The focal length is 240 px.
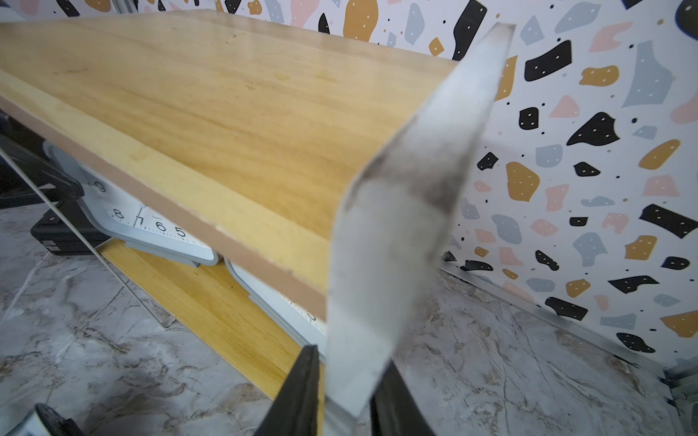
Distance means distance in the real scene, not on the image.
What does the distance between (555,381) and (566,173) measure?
27.3 cm

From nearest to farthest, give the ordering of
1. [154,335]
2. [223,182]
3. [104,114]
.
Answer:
[223,182]
[104,114]
[154,335]

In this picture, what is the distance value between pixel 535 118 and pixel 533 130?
0.050 feet

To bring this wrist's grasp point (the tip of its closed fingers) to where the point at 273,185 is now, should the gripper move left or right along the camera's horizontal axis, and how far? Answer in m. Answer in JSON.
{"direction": "left", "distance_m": 0.020}

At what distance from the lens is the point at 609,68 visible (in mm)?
261

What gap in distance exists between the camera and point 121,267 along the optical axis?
243mm

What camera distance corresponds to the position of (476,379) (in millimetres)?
340

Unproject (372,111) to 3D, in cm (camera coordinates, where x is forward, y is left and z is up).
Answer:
(10.6, -1.2, 4.3)

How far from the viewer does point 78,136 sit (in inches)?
3.17

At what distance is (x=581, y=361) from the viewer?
0.369 metres

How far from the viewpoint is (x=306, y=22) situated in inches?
15.60

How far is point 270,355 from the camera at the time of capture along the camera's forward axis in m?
0.198

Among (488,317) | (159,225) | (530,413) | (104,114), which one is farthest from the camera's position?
(488,317)

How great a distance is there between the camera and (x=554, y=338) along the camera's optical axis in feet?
1.281

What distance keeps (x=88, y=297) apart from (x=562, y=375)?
0.723m

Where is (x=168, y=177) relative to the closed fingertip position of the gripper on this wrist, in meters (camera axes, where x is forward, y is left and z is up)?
(-0.026, 0.050, 0.061)

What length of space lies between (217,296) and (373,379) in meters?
0.219

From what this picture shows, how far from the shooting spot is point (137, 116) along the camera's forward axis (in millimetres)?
90

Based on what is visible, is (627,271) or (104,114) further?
(627,271)

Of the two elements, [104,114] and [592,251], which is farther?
[592,251]

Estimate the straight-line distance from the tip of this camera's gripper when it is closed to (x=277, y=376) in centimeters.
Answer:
12.6

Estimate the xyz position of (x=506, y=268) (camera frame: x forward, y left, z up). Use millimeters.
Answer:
(446, -296, -89)

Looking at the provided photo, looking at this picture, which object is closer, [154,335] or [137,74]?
[137,74]

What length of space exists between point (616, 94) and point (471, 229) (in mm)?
238

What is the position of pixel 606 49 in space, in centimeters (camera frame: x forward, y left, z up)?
(25.5, -27.5, 16.4)

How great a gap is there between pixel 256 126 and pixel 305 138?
20mm

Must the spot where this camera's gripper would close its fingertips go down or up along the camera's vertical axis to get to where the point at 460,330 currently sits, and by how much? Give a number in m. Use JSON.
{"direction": "down", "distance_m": 0.118}
